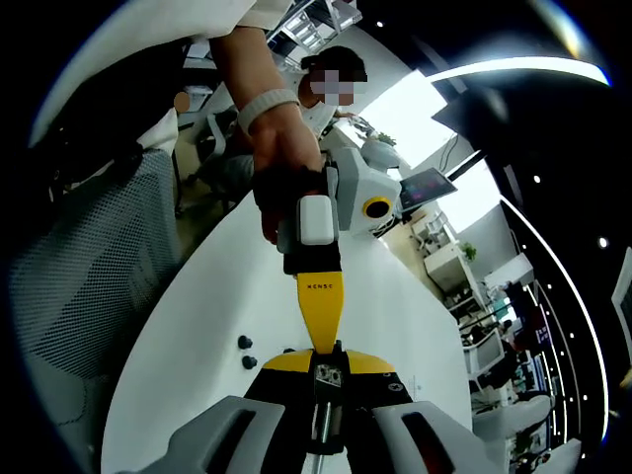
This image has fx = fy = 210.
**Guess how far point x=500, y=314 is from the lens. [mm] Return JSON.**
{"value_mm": 2554}

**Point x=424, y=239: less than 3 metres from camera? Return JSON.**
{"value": false}

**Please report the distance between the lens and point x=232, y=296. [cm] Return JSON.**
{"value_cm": 26.9}

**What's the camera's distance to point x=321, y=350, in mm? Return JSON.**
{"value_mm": 112}

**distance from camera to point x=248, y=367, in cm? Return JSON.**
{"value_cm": 22.2}

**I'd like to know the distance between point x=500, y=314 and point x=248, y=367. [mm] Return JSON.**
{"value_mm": 4005}

